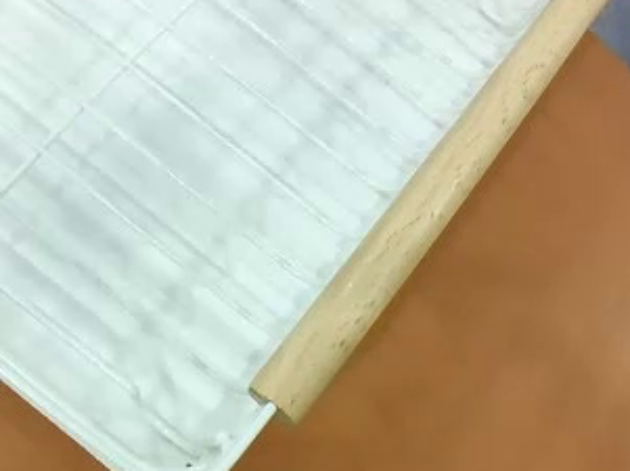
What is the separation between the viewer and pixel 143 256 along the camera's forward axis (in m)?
0.29

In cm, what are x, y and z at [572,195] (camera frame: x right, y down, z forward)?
(11.8, -2.1, 33.8)

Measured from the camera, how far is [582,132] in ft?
1.15

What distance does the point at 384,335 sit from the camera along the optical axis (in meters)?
0.30

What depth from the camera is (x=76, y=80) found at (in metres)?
0.30

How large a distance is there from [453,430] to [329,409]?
52mm

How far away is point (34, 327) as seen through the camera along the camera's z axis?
0.889 ft

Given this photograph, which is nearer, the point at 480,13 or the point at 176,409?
the point at 176,409

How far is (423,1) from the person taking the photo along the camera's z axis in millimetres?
350

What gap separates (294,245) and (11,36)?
15.1 centimetres

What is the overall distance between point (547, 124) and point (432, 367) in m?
0.13

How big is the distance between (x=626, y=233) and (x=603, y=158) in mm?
37

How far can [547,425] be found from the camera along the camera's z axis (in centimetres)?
30.6

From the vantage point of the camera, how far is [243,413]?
274 mm

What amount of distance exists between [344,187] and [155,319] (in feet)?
0.31

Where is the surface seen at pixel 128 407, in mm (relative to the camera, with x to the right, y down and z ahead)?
(-69, 63, 271)

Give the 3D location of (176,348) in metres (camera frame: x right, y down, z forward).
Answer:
(-0.052, 0.042, 0.282)

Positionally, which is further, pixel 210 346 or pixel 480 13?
pixel 480 13

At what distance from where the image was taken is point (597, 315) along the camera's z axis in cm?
32.6

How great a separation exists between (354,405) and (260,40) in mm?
159
